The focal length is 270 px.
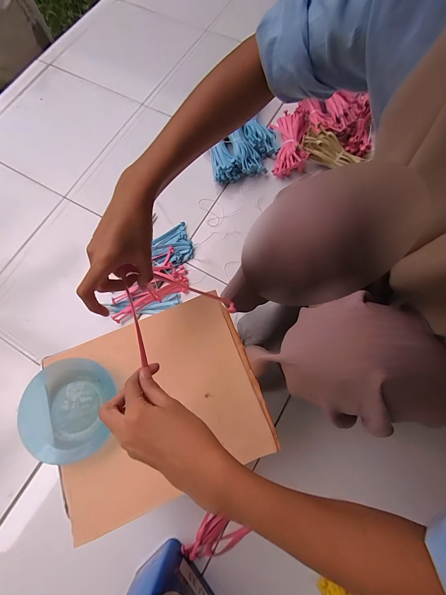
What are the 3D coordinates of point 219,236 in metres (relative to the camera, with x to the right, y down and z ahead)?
(-0.010, -0.159, 0.700)

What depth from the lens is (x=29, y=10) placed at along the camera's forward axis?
103.0cm

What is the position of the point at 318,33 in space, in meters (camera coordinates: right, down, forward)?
(0.080, -0.222, 0.227)

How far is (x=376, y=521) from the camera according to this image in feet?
0.700

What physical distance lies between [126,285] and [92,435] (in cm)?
21.1

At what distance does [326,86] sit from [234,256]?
0.450 meters

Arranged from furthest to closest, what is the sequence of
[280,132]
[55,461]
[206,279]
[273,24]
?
[280,132] > [206,279] > [55,461] > [273,24]

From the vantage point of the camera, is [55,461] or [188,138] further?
[55,461]

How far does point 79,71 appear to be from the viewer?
103.7 cm

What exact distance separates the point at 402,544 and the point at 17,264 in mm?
929

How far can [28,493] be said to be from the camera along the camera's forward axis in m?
0.566

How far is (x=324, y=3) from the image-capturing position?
220 millimetres

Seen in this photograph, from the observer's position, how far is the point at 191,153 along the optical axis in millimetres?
292

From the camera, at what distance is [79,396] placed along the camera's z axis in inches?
14.99

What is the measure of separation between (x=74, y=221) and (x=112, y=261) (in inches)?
24.61

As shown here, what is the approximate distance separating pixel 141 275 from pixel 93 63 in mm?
1233

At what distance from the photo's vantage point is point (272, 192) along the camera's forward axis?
0.719 meters

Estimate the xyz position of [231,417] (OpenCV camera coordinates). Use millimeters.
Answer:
(11, 164, 371)

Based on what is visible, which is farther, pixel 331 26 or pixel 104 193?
pixel 104 193

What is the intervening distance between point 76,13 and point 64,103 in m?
0.817

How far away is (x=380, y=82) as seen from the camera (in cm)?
21.8

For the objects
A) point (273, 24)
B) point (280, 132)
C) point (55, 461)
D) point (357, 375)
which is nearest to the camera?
point (357, 375)

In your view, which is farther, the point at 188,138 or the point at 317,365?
the point at 188,138
